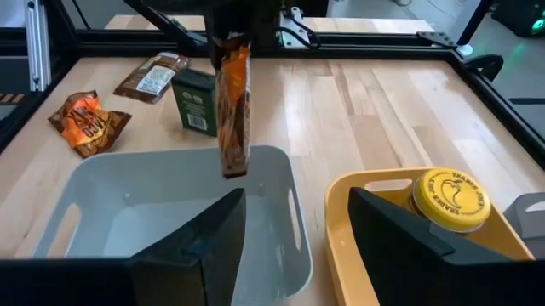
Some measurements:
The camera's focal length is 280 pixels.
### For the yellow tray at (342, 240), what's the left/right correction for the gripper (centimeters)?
Looks like 6.3 centimeters to the right.

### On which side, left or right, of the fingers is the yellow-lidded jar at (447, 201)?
Right, no doubt.

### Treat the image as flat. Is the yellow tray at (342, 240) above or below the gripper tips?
The yellow tray at (342, 240) appears below the gripper tips in the image.

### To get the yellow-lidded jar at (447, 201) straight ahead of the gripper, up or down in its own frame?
Go down.

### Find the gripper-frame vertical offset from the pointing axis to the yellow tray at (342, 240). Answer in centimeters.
It's 13.0 centimeters down.

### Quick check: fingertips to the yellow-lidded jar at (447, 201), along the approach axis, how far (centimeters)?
7.7 centimeters forward.

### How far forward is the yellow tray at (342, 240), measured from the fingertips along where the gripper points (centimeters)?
Roughly 14.2 centimeters.

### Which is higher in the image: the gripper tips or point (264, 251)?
The gripper tips are higher in the image.

